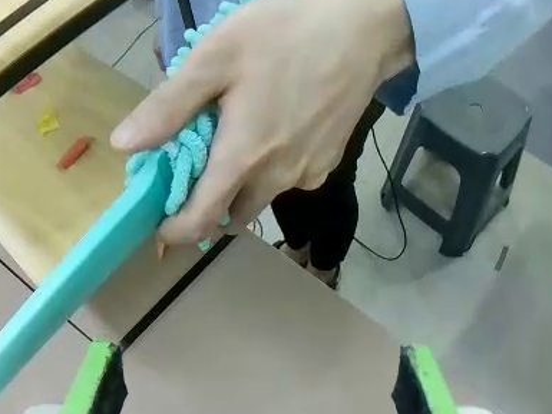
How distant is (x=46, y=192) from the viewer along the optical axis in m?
0.422

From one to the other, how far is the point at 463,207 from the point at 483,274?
0.237m

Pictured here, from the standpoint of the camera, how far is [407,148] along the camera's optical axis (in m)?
1.407

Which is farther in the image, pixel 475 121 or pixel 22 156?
pixel 475 121

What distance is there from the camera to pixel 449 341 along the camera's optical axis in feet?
4.321

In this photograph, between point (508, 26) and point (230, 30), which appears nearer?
point (230, 30)

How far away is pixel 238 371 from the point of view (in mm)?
490

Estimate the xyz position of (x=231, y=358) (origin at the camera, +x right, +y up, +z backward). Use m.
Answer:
(-0.042, -0.151, -0.498)

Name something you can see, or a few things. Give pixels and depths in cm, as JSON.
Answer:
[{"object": "grey stool", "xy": [470, 151], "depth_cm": 119.9}, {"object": "duster", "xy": [78, 280], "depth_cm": 21.0}]

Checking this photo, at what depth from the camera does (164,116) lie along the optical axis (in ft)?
0.707

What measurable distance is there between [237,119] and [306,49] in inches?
1.70

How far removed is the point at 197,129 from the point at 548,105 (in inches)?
74.72

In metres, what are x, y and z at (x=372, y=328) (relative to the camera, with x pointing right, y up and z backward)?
(0.097, -0.121, -0.504)

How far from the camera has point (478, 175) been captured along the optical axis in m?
1.227

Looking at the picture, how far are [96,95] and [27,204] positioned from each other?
5.20 inches

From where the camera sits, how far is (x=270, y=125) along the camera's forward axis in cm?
22.0

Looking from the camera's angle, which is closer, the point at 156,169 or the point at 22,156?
the point at 156,169

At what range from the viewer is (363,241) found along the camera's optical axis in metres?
1.503
